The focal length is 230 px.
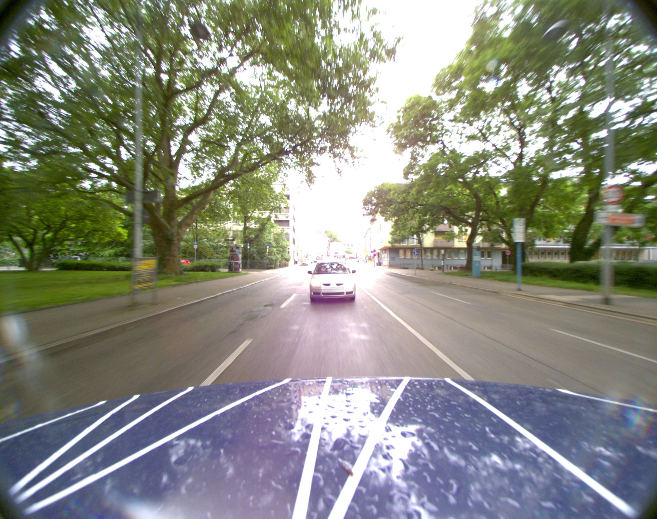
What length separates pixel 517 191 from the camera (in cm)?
1459

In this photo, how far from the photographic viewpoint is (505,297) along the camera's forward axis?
10.6 metres

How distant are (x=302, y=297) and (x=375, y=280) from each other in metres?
8.45

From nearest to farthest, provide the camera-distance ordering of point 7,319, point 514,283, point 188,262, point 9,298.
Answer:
point 7,319 < point 9,298 < point 514,283 < point 188,262

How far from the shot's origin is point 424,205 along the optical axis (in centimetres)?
2305

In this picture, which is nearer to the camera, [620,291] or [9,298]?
[9,298]

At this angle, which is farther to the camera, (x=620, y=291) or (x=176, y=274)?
(x=176, y=274)

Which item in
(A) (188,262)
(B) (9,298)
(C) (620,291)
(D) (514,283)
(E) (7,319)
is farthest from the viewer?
(A) (188,262)

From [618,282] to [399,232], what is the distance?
70.2 ft

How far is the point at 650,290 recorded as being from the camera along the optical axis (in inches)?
414

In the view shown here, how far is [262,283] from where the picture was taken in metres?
16.2

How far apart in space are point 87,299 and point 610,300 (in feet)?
62.0

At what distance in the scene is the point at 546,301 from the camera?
8796 mm

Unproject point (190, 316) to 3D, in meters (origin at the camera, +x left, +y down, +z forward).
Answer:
(4.32, 1.69, 7.19)

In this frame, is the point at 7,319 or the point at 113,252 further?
the point at 113,252

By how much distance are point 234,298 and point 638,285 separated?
18.9m

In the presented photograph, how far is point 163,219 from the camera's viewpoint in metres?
14.0

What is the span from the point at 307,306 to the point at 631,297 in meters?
12.5

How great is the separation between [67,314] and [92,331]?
2412 millimetres

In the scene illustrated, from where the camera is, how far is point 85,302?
303 inches

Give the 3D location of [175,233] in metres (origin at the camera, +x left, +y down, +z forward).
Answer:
(9.73, -1.77, 14.50)

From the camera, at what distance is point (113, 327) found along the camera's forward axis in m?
5.55

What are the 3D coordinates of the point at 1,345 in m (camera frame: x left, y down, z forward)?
(6.13, 1.55, 4.30)
